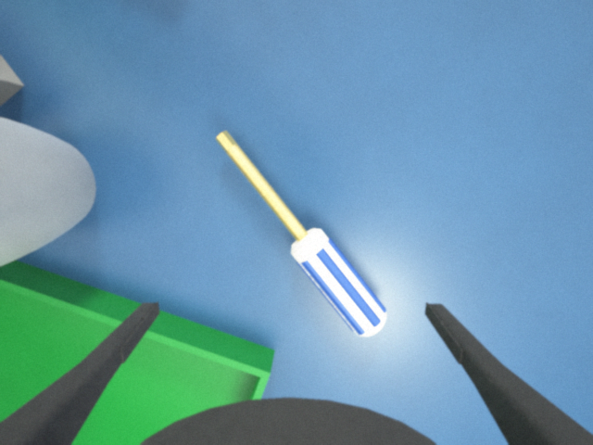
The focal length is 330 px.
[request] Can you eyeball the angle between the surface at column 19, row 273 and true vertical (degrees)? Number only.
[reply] 0
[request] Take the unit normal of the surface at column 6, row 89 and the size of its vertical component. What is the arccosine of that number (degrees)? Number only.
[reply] 90
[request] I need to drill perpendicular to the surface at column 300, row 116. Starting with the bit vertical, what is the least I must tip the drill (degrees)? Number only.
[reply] 0
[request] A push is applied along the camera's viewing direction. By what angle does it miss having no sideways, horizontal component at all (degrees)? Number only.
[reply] 11
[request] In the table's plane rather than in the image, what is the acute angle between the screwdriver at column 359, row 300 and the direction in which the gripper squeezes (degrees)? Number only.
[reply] 51
